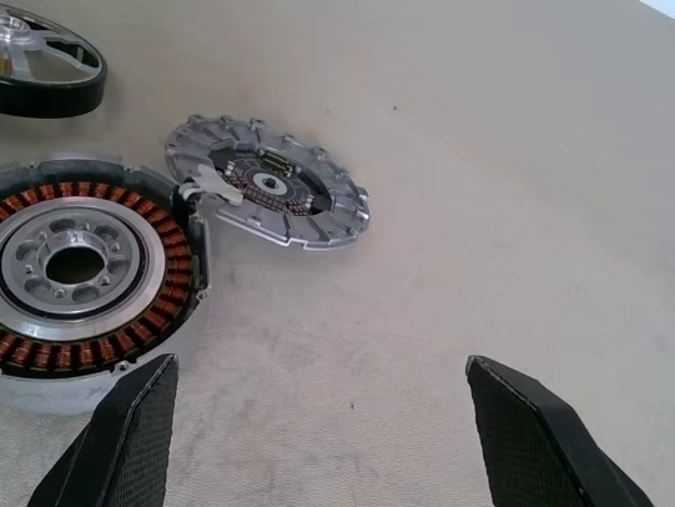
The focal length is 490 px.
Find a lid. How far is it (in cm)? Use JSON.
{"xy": [277, 186], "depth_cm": 21.8}
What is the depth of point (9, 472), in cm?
14.5
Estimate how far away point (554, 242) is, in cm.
25.6
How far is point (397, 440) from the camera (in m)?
0.17
